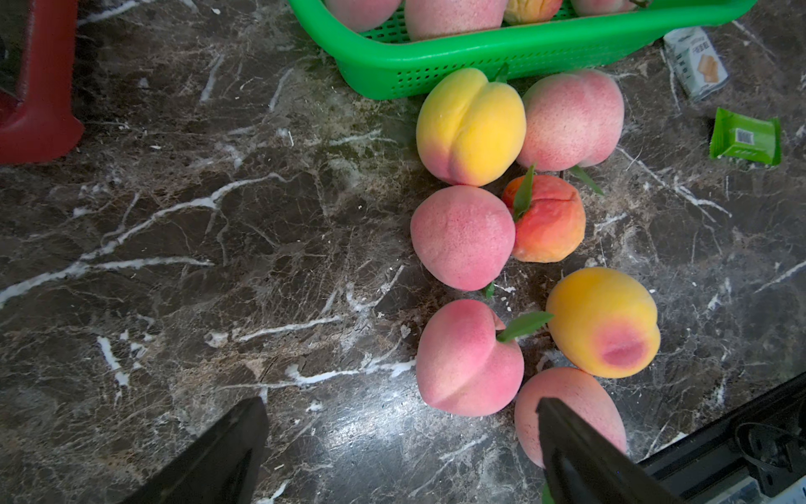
- With x right, y down, z forward as the camera axes, give the position of the leaf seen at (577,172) relative to the gripper's fingertips in centimetres.
= 14.7, -11.1, 13.9
- What is the 3D position of the peach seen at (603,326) relative to the camera, given as x, y, z in centimetres with axes x right, y down, z forward?
= 14.8, 5.2, 20.6
